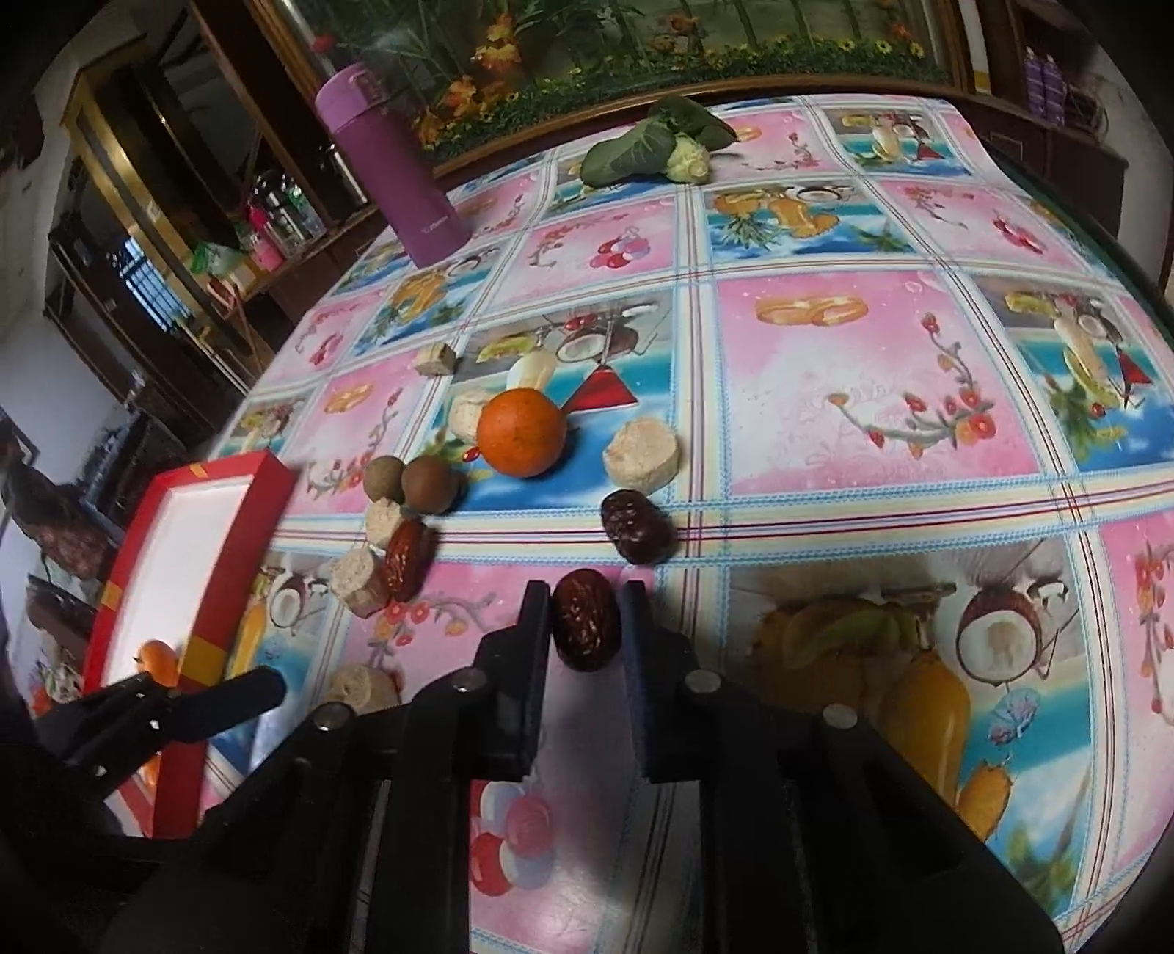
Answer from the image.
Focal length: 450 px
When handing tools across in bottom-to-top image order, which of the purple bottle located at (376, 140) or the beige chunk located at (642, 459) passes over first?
the beige chunk
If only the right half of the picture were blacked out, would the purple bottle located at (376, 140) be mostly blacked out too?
no
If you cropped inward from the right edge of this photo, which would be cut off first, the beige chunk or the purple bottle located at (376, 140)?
the beige chunk
